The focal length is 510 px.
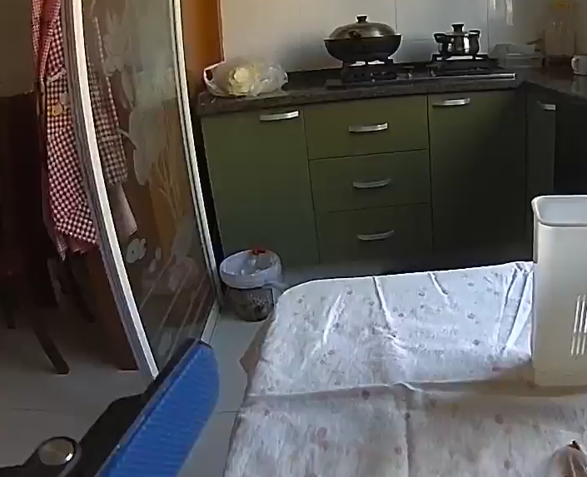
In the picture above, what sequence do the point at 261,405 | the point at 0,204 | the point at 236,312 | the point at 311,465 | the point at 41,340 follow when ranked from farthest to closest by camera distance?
the point at 236,312
the point at 41,340
the point at 0,204
the point at 261,405
the point at 311,465

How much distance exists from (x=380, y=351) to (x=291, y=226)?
161.5cm

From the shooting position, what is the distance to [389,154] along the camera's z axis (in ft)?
6.381

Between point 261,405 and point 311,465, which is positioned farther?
point 261,405

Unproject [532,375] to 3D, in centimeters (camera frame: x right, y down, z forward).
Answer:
(20.7, 12.7, 41.1)

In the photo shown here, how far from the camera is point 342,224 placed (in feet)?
6.832

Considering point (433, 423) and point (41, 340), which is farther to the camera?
point (41, 340)

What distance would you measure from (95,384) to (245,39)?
1650mm

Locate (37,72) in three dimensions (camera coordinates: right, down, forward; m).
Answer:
(-0.767, -0.441, 1.294)

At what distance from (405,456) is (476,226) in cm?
184.4

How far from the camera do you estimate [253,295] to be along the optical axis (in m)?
1.953

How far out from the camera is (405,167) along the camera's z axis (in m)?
1.966

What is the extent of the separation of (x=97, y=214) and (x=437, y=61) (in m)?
1.585

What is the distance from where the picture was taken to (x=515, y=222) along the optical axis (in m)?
2.037

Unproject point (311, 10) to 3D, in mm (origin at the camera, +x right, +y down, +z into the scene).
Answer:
(46, -1066, 2258)

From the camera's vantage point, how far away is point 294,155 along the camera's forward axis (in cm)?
197.0

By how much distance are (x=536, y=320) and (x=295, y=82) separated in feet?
6.309

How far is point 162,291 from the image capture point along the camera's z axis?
1515mm

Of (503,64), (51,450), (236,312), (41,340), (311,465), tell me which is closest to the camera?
(51,450)

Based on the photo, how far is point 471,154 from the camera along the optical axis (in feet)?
6.298

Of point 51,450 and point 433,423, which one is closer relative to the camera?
point 51,450

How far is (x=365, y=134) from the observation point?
6.300 ft

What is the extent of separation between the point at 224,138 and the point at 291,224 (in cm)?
44.0
